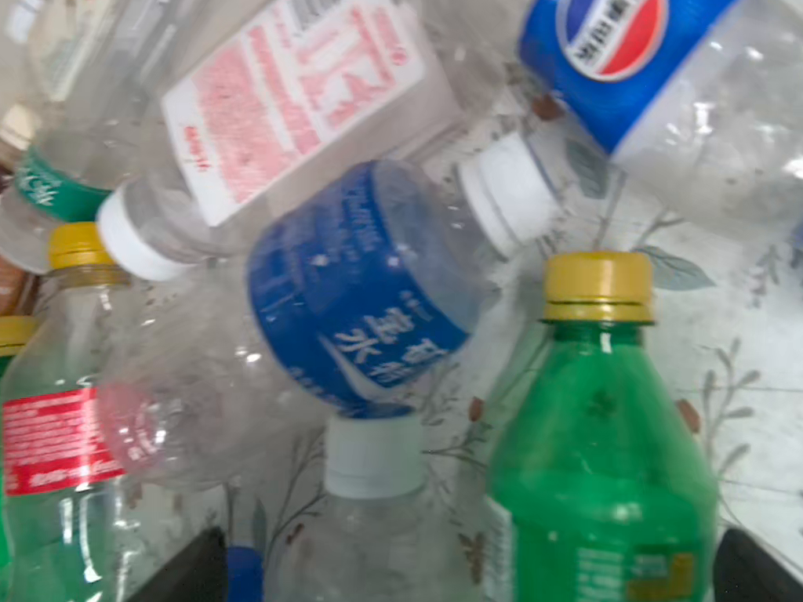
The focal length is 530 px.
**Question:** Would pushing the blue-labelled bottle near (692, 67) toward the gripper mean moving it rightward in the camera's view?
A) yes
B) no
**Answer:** B

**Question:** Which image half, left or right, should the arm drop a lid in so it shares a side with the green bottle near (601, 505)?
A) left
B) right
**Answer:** B

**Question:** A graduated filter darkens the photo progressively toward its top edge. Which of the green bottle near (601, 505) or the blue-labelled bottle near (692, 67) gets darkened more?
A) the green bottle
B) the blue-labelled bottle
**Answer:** B

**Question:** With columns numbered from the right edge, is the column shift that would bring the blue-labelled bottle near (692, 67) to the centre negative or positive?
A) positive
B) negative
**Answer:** A

